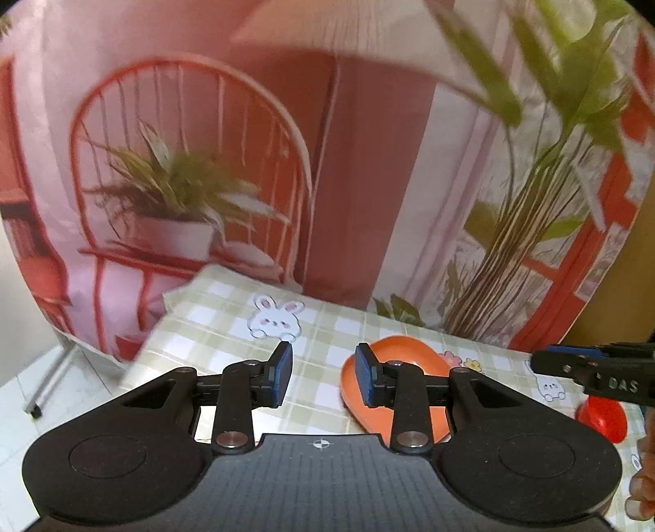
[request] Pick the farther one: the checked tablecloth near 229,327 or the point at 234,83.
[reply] checked tablecloth near 229,327
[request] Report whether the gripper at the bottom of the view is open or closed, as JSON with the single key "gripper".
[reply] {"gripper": "open"}
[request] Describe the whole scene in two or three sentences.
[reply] A black gripper with its two fingers apart reaches toward a table covered in a green and white checked cloth with cartoon rabbits. An orange dish and a smaller red item sit on the cloth, and part of another black device shows at the right. Behind the table hangs a large picture of red chairs, potted plants and pink curtains.
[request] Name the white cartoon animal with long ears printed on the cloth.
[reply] A rabbit
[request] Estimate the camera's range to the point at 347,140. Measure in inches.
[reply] 12.1
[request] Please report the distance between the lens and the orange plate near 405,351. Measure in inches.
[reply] 14.3
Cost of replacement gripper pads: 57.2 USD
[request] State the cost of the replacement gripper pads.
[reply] 57.2 USD
